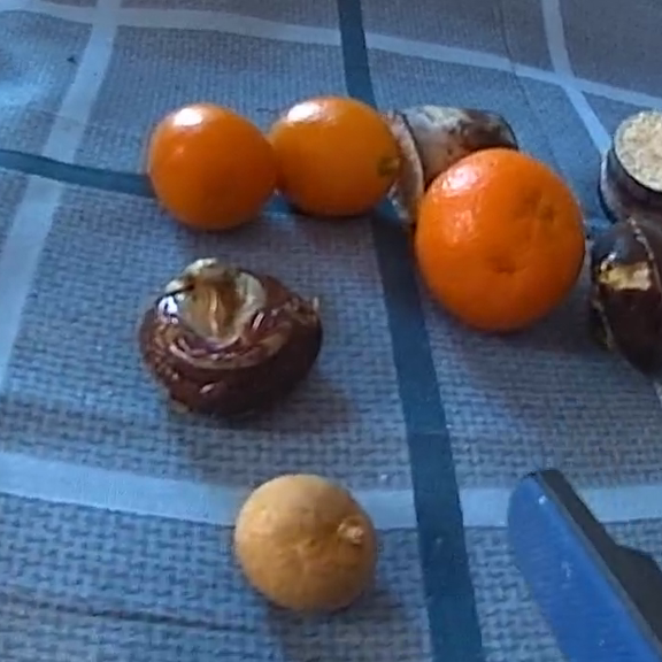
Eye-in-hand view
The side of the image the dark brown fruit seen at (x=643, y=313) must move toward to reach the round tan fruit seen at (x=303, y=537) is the left.
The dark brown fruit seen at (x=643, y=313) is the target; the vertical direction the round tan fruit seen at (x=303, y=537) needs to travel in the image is up.
